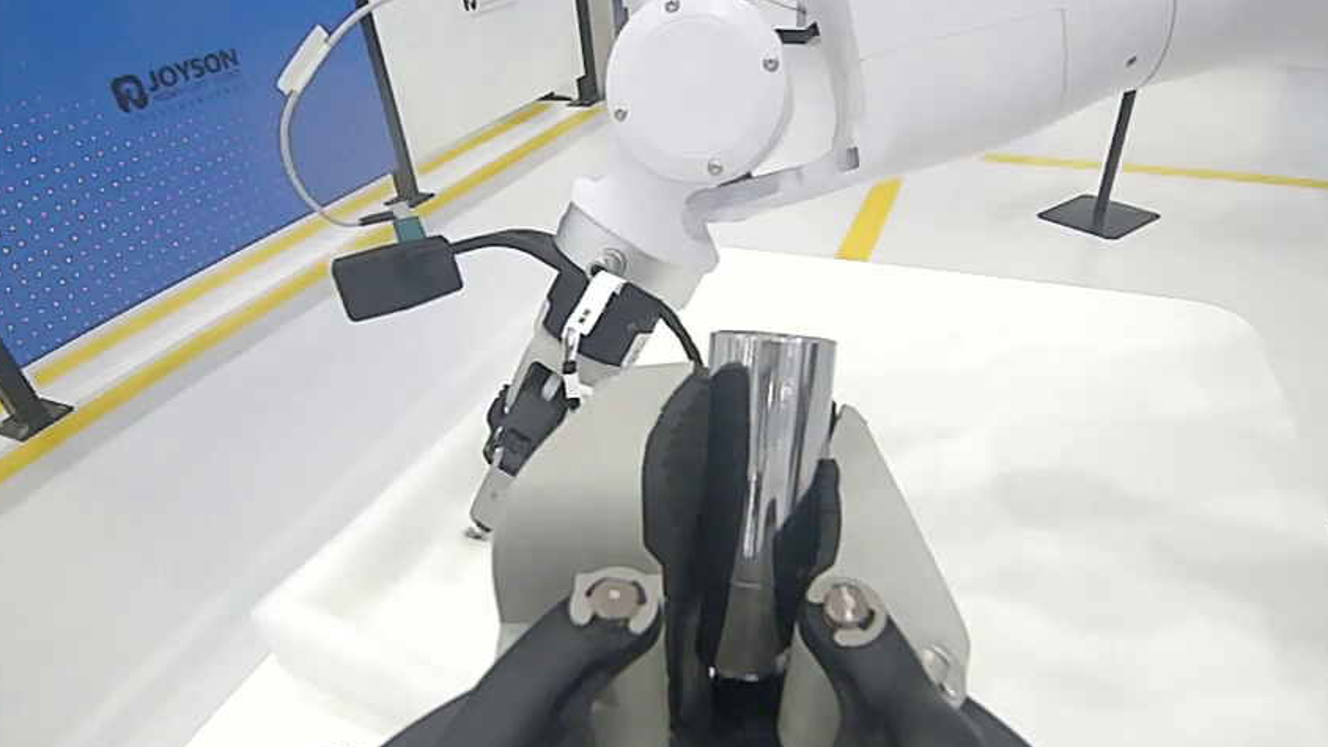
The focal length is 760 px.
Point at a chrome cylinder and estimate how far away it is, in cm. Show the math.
Location: (785, 370)
Endpoints: (750, 678), (773, 334)
Size in the image = sqrt((773 - 750)^2 + (678 - 334)^2) = 345 px
Real size ≈ 5.1 cm
Depth = focal length * real size / size in the image = 760 * 5.1 / 345 = 11.2 cm
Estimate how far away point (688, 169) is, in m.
0.311
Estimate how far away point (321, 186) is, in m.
2.532
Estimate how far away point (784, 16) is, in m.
0.323
